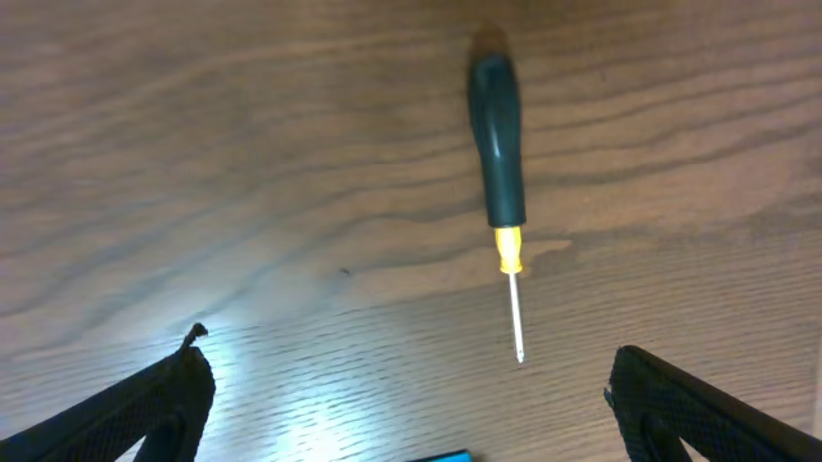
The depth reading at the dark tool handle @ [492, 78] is 17.5 centimetres.
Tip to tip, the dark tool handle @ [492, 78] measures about 7.5 centimetres.
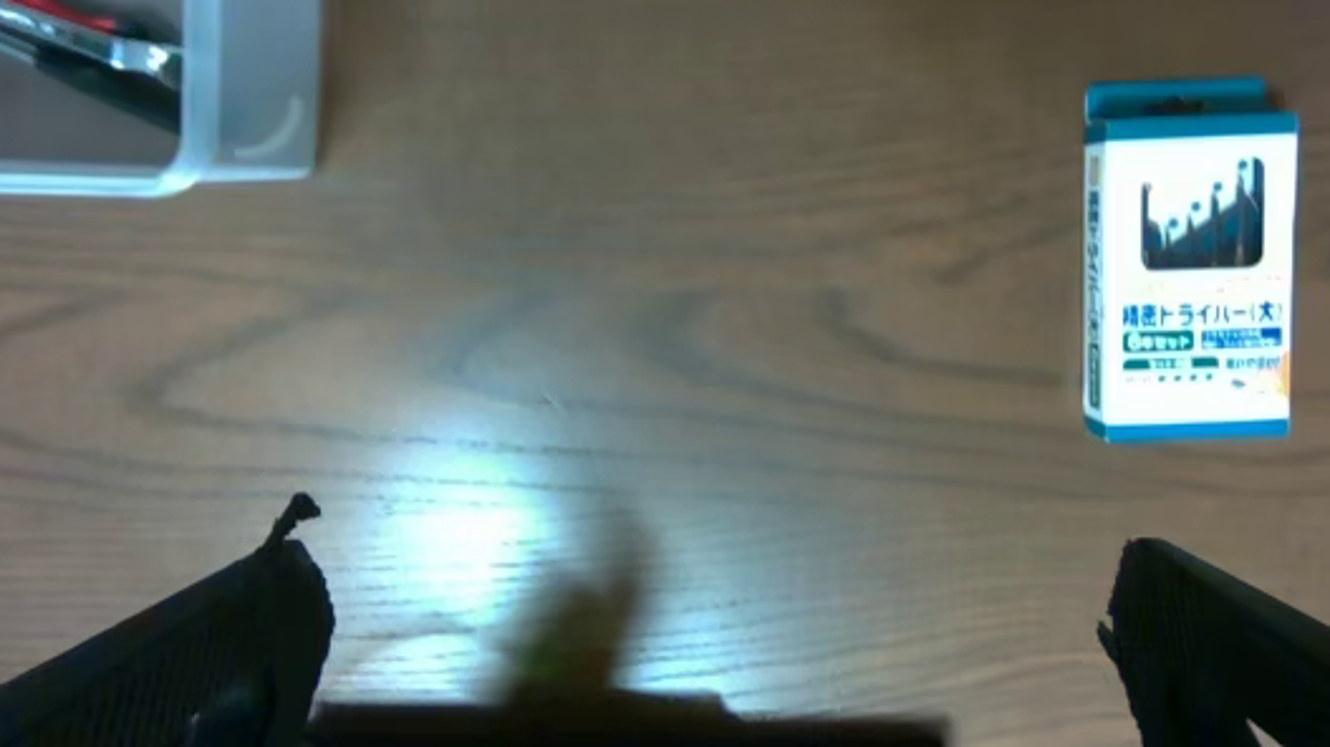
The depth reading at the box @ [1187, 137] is 32.4 centimetres.
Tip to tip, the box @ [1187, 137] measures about 14.8 centimetres.
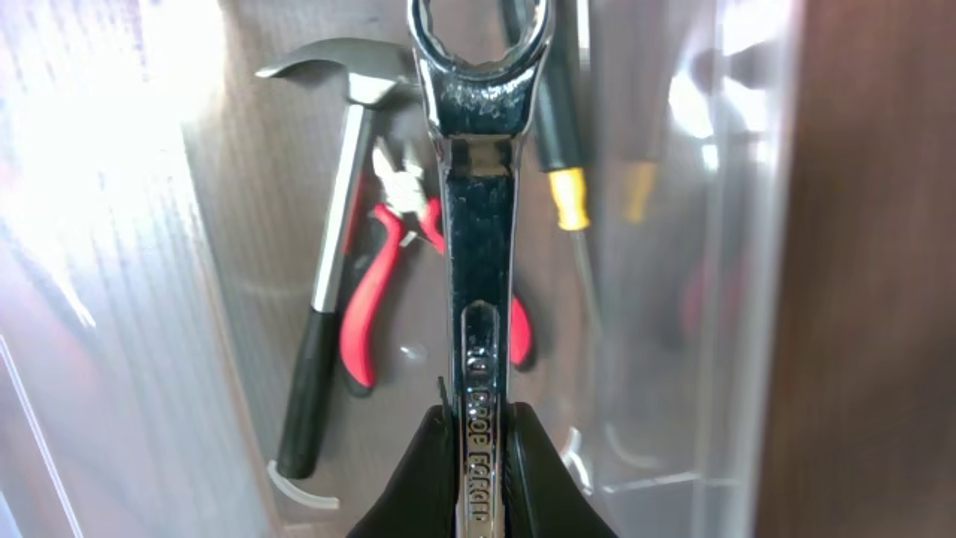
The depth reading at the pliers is 18.9 centimetres.
